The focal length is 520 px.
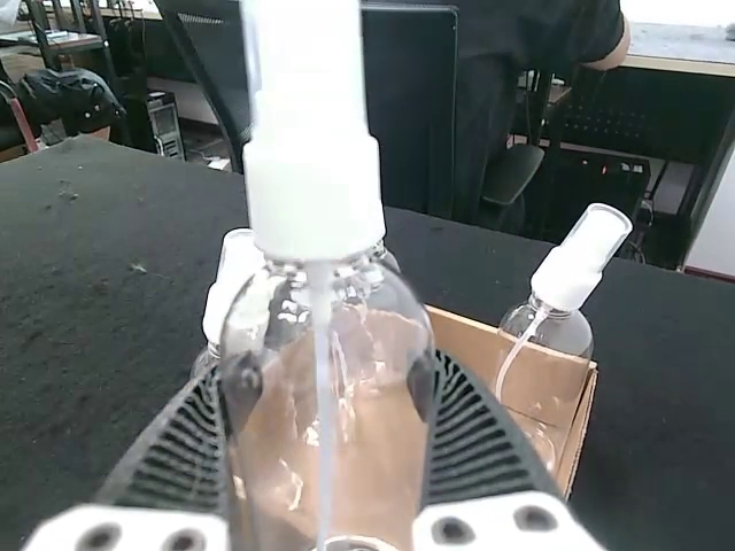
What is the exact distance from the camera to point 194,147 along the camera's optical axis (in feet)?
6.892

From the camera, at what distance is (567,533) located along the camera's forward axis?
0.074 metres

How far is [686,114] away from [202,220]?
1299mm

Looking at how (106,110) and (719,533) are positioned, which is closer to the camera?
(719,533)

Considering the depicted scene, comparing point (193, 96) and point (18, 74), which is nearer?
point (18, 74)

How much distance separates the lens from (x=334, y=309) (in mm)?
101

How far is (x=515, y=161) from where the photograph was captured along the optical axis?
85.2 centimetres

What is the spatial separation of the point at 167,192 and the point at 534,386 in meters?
0.399

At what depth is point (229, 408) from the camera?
108 mm

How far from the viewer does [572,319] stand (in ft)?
0.732

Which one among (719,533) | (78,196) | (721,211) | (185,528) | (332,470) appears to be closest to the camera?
(185,528)

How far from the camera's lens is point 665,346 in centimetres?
33.1

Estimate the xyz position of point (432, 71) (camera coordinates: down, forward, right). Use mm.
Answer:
(-225, 592, 82)

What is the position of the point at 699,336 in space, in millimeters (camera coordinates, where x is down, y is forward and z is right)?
(43, 337, 219)

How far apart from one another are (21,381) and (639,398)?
366mm

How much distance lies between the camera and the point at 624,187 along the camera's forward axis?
1333 millimetres

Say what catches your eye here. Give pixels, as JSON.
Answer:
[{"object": "clear bottle", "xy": [316, 299]}]

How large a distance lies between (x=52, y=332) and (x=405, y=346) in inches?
12.91
